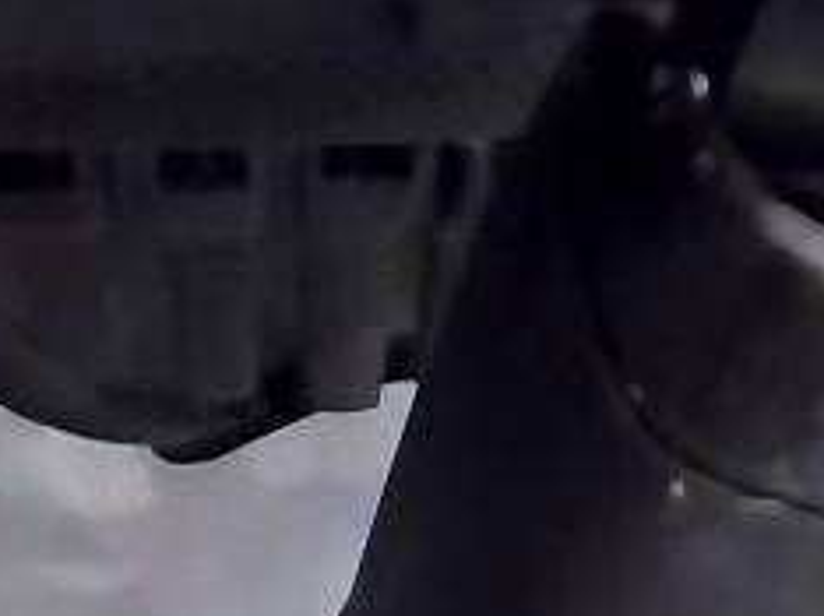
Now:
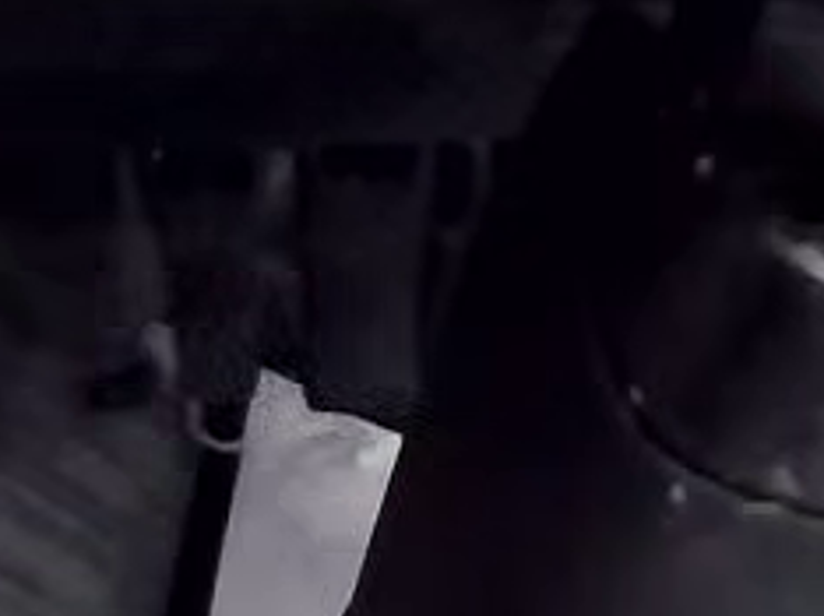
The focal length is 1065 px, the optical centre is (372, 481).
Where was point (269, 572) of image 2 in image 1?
out of view
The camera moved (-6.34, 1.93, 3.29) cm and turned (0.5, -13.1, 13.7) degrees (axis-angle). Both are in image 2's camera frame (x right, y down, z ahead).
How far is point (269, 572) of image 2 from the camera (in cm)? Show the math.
Same point in image 1: out of view, so can't triangulate
Depth ≈ 104.3 cm
